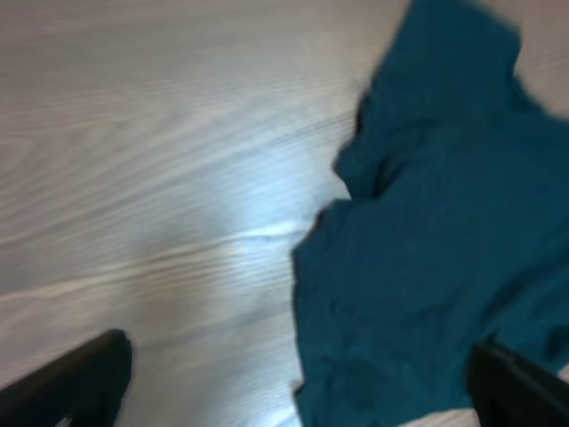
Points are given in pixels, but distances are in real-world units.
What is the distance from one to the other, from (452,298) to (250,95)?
11.20 inches

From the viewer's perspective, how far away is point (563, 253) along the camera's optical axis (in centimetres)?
40.9

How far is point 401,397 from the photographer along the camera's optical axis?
0.366m

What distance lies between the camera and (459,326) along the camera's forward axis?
15.00 inches

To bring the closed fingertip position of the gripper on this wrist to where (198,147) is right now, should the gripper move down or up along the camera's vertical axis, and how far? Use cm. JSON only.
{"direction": "up", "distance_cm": 9.4}

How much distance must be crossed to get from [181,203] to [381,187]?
192mm

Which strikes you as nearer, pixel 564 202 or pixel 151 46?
pixel 151 46

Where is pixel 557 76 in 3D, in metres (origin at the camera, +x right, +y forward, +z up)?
(0.320, 0.432, 0.160)

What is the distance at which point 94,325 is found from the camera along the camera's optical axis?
33.1 cm

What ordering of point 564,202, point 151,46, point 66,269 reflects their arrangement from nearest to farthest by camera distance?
point 66,269 → point 151,46 → point 564,202

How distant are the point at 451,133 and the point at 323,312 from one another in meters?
0.231

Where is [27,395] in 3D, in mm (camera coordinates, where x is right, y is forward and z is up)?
(-41, 63, -29)

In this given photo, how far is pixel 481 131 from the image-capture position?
1.338 ft

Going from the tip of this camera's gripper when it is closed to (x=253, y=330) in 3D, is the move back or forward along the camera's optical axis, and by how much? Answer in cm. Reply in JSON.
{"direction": "forward", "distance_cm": 25.6}

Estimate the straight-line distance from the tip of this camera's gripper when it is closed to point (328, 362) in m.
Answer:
0.285

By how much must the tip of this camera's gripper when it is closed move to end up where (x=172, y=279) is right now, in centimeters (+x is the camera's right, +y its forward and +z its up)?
(-10.2, 24.9, -2.4)

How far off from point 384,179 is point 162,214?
21.5 centimetres

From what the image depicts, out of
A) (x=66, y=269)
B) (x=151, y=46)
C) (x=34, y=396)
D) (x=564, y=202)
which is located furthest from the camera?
(x=564, y=202)

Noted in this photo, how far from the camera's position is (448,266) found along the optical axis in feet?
1.267

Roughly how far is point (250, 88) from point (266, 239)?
14.5 cm

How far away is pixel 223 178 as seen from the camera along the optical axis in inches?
14.16

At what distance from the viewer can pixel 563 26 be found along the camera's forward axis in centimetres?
44.0

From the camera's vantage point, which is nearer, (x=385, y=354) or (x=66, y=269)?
(x=66, y=269)

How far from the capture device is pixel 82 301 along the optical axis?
0.331m

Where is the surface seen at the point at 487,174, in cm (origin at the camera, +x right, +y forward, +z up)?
(21.9, 40.4, 4.1)

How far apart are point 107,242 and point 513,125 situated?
1.420 ft
